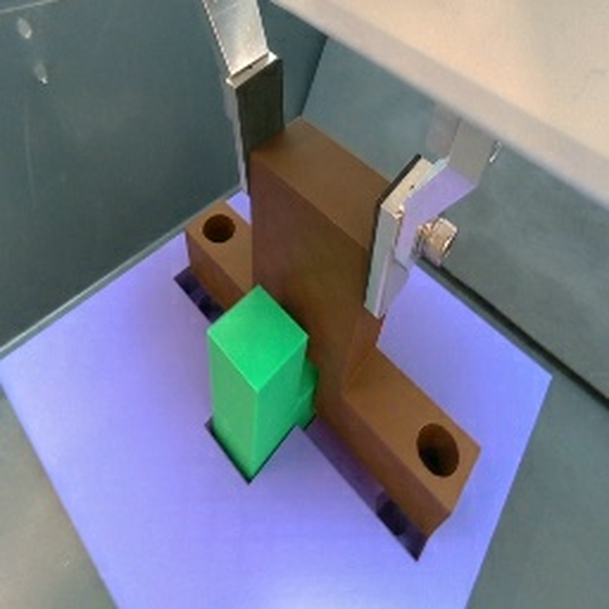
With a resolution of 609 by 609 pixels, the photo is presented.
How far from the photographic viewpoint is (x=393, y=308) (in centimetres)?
24.6

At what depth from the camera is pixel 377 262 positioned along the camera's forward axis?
0.389 ft

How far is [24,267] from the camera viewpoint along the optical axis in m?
0.257

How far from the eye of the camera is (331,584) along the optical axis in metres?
0.160

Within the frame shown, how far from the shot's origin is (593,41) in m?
0.056

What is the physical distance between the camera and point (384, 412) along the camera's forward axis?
0.571 ft

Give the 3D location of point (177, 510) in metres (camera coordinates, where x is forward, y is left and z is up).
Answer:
(0.169, 0.055, -0.071)

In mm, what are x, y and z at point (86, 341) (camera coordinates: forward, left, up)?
(208, 119, -16)

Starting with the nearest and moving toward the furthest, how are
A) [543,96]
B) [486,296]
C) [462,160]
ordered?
[543,96]
[462,160]
[486,296]

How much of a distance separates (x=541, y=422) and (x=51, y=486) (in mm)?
336

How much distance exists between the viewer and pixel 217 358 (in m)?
0.155

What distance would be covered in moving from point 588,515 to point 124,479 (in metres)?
0.289

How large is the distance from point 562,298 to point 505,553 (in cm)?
16.5

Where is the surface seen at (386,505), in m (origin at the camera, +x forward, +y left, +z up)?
(0.212, -0.051, -0.087)

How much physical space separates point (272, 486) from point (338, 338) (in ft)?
0.217

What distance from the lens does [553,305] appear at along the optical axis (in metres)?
0.304

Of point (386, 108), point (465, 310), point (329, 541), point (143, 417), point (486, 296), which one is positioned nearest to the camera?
point (329, 541)

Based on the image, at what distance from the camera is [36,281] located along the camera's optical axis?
0.868 ft

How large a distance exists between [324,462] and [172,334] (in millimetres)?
103

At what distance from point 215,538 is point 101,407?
0.079 metres

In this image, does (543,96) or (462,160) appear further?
(462,160)

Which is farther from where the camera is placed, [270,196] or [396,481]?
[396,481]
